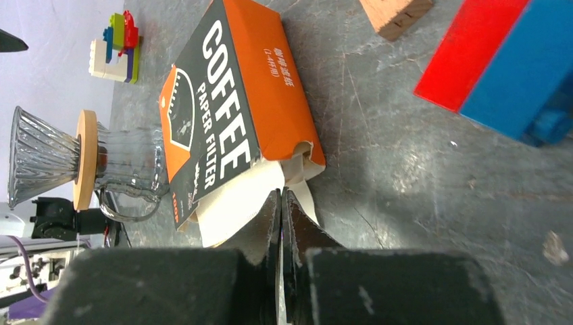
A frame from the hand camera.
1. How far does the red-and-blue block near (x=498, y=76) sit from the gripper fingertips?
About 10.0 cm.
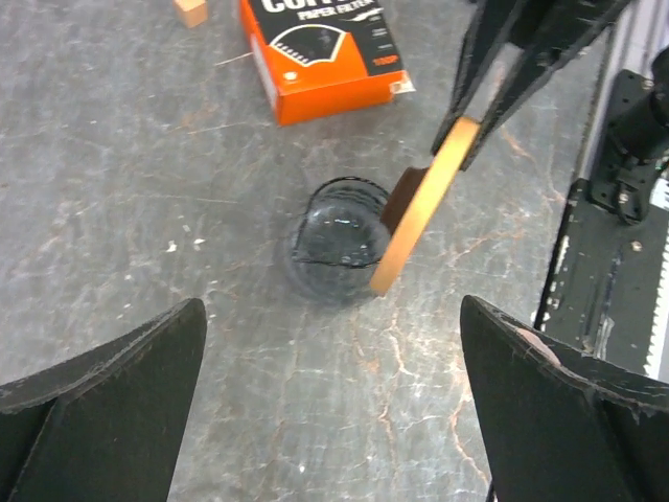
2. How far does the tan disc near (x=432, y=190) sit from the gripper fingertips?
About 10.0 cm.
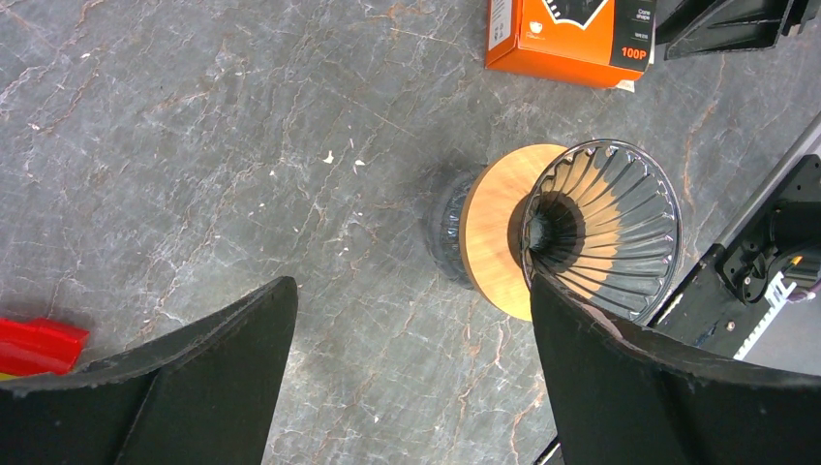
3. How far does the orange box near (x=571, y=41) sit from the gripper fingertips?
About 28.6 cm.
